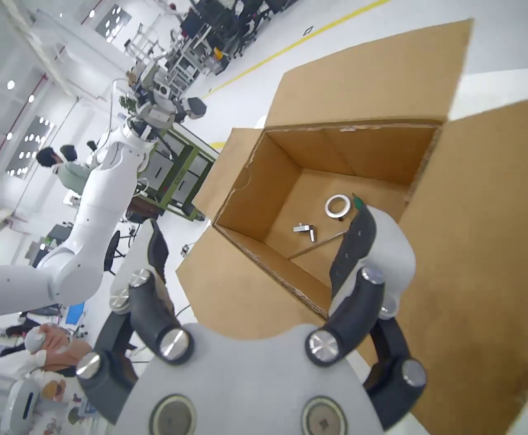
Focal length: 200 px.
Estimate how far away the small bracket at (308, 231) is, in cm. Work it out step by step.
Real size ≈ 4.4 cm
Endpoints: (297, 225), (316, 235)
Size in pixels = √((316 − 297)² + (235 − 225)²) = 21 px
Distance = focal length × real size ÷ size in pixels = 200 × 4.4 ÷ 21 = 41.9 cm
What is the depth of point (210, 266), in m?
0.34
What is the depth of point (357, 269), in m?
0.08
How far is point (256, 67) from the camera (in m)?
2.90
